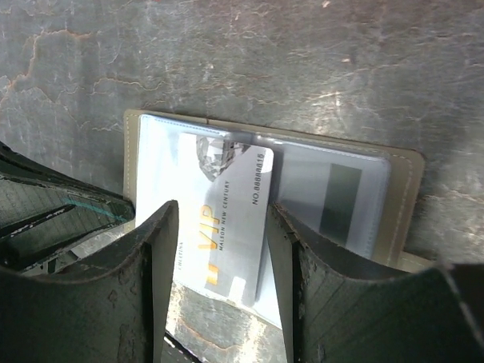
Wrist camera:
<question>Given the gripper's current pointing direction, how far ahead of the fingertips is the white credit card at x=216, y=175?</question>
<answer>2.3 cm</answer>
